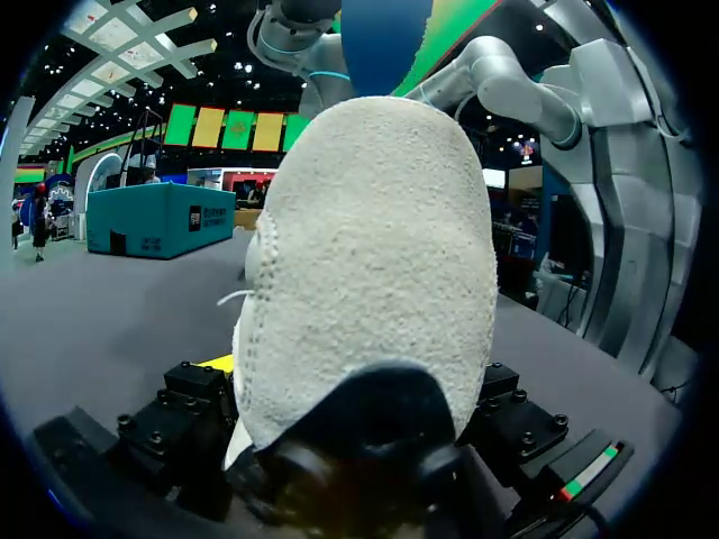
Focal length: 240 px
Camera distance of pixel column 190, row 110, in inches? Approximately 165.9 inches.
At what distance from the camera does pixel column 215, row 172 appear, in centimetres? Approximately 485.8 centimetres.
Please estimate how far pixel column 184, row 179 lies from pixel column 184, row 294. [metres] Approximately 6.482 metres.
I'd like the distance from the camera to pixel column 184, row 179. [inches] Approximately 184.2 inches.
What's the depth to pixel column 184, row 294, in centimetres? Approximately 22.1 centimetres.
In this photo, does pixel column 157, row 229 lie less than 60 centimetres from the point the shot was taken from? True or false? True.
